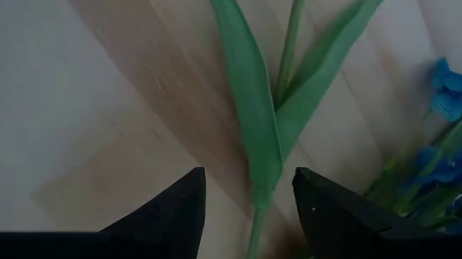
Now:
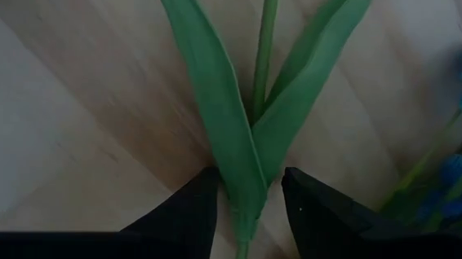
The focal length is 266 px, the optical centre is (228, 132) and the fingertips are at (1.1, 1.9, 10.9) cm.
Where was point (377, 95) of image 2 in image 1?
[368, 95]
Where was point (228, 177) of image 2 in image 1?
[252, 153]
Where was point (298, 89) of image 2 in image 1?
[310, 88]
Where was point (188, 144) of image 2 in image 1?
[218, 126]
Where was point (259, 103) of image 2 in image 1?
[280, 97]
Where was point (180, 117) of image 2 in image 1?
[213, 103]
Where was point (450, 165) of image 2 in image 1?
[423, 153]
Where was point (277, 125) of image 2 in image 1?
[295, 111]
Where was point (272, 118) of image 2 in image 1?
[291, 109]
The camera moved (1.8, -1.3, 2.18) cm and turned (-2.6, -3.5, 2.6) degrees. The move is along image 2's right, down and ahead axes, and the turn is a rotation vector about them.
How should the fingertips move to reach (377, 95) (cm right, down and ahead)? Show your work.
In image 1: (368, 95)
Lens distortion: small
Corrected for the turn = (368, 95) rotated by (2.6, 3.5, -2.6) degrees = (389, 74)
Shift in y = 74 - 95 = -21 px
Pixels from centre = 74 - 132 = -58 px
Depth = (focal length × move down - pixels from centre × move ahead) / shift = (266 × (-1.3) - (-58) × 2.18) / (-21) = (-345.8 - (-126.44)) / (-21) = -219.36 / (-21) = 10.4 cm
Right of the camera = (x - centre x) × depth / focal length = (377 - 228) × 10.4 / 266 = 5.8 cm
Down from the camera = (y - centre y) × depth / focal length = (95 - 132) × 10.4 / 266 = -1.4 cm
Offset = (right, down, depth) - fingertips = (5.8, -1.4, 10.4) - (1.1, 1.9, 10.9) = (4.7, -3.3, -0.5) cm
If I closed now, would that point be between the fingertips? no
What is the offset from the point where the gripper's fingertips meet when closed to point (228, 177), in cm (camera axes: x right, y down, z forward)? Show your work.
In image 1: (252, 153)
Lens distortion: small
Corrected for the turn = (252, 153) rotated by (2.6, 3.5, -2.6) degrees = (269, 140)
Shift in x = 269 - 228 = 41 px
Pixels from centre = 269 - 228 = 41 px
Depth = (focal length × move right - pixels from centre × move ahead) / shift = (266 × 1.8 - 41 × 2.18) / 41 = (478.8 - 89.38) / 41 = 389.42 / 41 = 9.5 cm
Right of the camera = (x - centre x) × depth / focal length = (228 - 228) × 9.5 / 266 = 0.0 cm
Down from the camera = (y - centre y) × depth / focal length = (177 - 132) × 9.5 / 266 = 1.6 cm
Offset = (right, down, depth) - fingertips = (0.0, 1.6, 9.5) - (1.1, 1.9, 10.9) = (-1.1, -0.3, -1.4) cm
If I closed now, would that point be between the fingertips? yes
